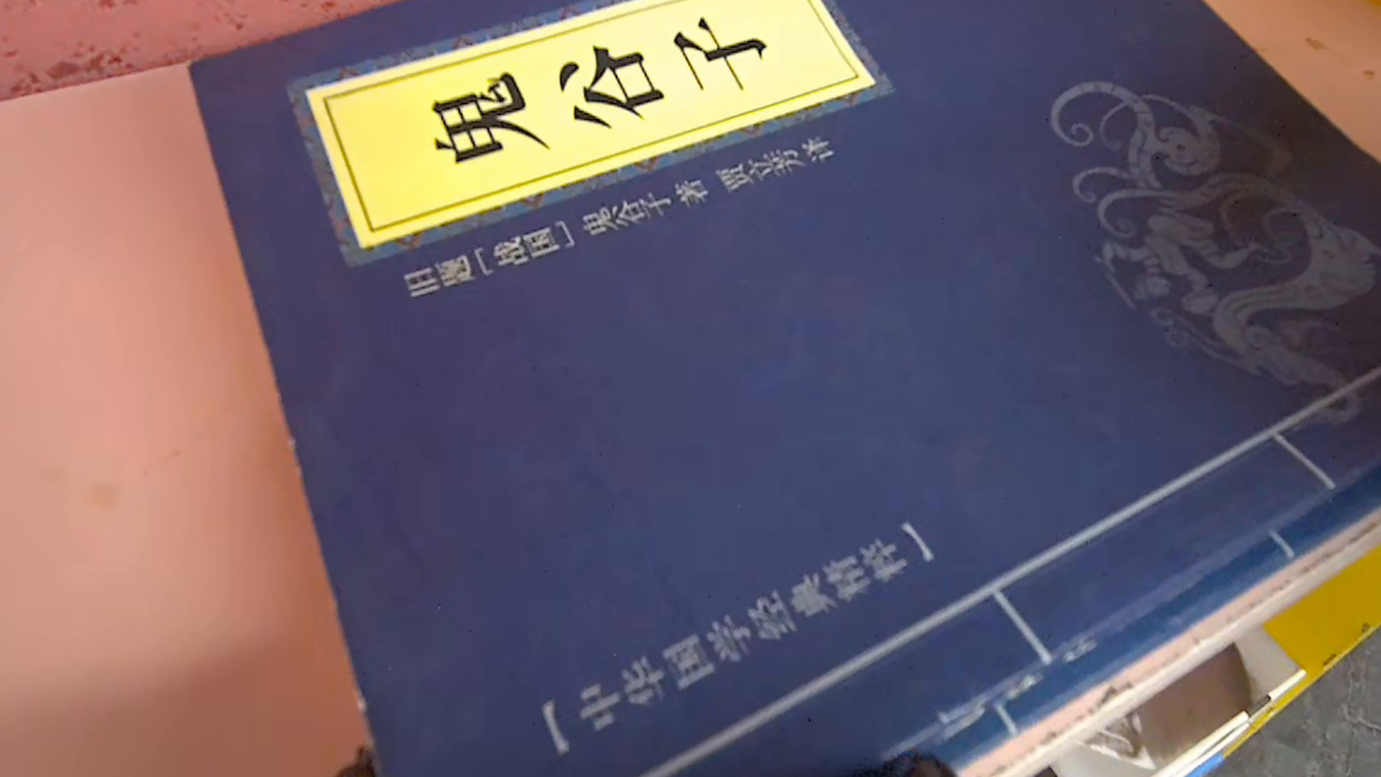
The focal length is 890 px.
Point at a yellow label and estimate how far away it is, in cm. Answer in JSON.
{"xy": [455, 134], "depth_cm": 13.9}
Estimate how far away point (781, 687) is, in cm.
9.6
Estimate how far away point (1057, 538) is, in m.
0.11
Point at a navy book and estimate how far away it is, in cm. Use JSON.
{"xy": [851, 321], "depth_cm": 12.7}
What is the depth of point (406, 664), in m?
0.10
